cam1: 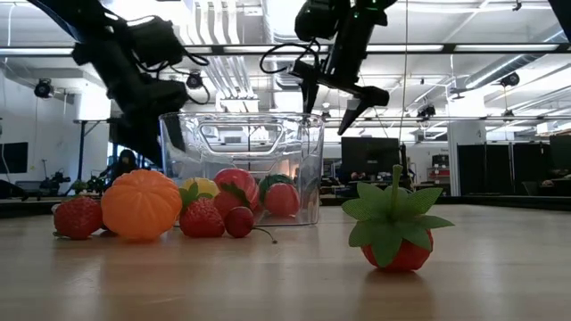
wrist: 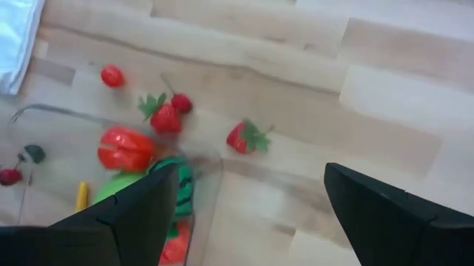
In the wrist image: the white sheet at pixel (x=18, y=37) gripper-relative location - 299 millimeters to the left / 62 millimeters up / 243 millimeters forward
